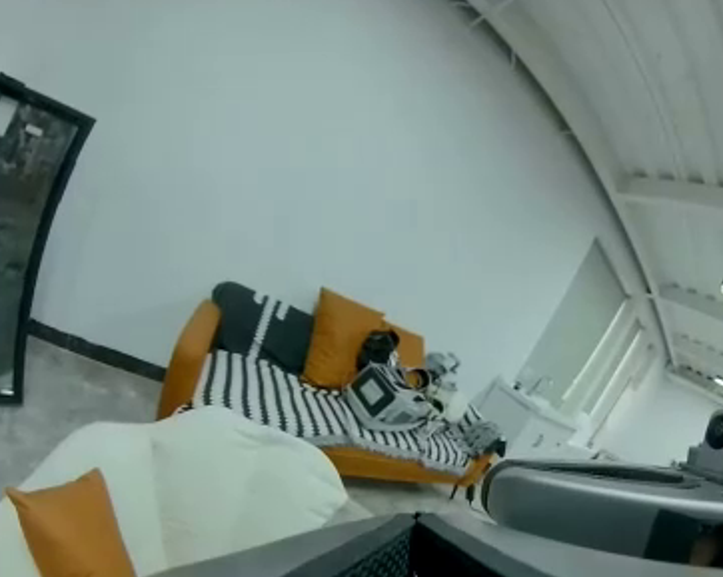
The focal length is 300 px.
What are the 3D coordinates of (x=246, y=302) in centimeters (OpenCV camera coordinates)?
(-56.7, 5.5, 149.9)

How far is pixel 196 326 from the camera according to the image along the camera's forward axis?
42.65 inches

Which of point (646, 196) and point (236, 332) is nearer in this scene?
point (236, 332)

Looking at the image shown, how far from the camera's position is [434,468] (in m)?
1.315

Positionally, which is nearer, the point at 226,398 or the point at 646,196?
the point at 226,398

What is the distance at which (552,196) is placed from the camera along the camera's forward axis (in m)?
2.072

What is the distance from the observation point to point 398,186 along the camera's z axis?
169.9 centimetres

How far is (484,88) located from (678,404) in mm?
5729

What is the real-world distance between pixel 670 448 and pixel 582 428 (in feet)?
6.611

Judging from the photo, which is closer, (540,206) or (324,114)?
(324,114)

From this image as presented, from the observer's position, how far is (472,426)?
5.275 feet

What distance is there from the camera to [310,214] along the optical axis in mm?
1585

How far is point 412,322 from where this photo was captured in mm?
1887

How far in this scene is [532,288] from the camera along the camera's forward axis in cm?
220.3

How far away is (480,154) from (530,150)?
1.508 feet

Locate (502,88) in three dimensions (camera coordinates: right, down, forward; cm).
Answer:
(84.1, -134.8, 175.4)

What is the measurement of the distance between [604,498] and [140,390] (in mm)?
1776
